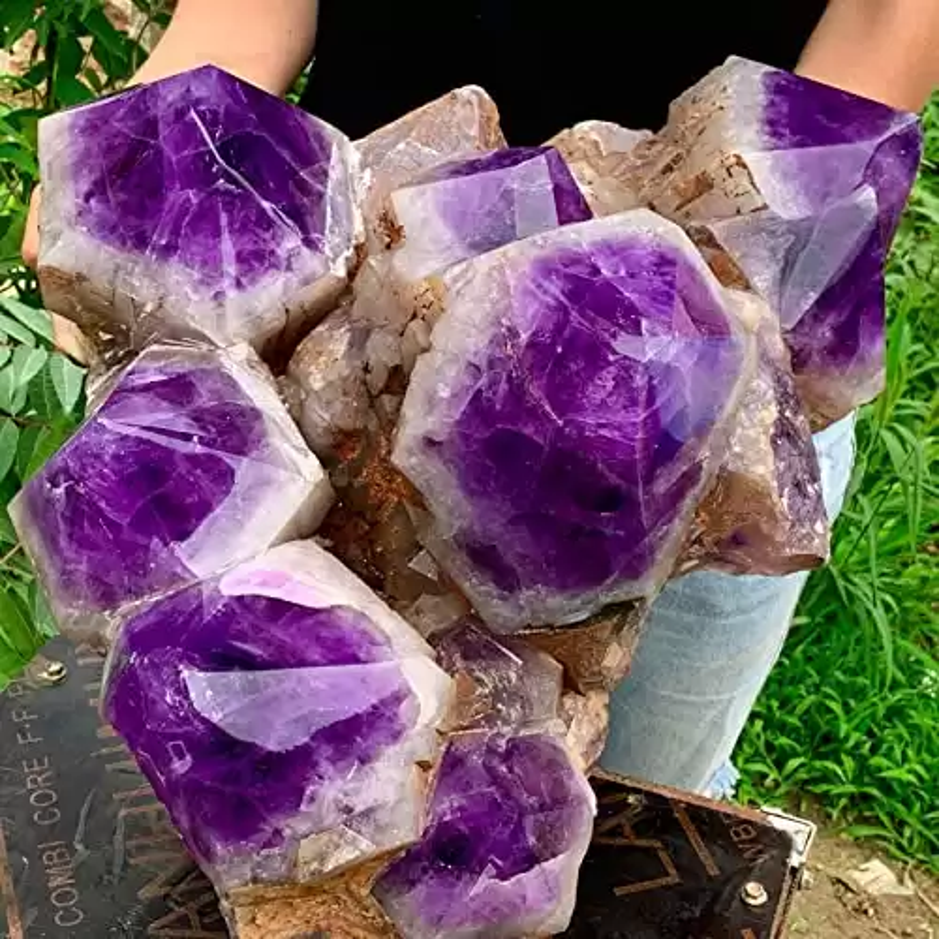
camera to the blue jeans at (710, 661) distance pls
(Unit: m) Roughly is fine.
1.8
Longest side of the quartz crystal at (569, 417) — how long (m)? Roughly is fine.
0.2
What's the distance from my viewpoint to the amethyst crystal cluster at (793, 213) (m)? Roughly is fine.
1.4
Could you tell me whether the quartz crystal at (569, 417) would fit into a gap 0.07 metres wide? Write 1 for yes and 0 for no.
0
